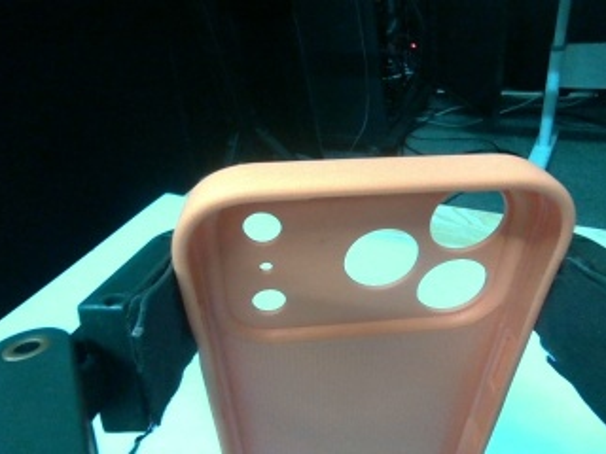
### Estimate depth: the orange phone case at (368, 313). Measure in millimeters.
The camera is 91 mm from the orange phone case at (368, 313).

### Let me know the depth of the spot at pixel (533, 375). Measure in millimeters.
About 270 mm.

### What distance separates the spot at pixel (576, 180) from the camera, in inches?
I'd estimate 53.0 in.

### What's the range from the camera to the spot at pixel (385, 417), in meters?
It's about 0.108 m away.

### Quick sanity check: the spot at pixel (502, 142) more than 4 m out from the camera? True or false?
False.

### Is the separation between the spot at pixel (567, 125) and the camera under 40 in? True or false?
False.

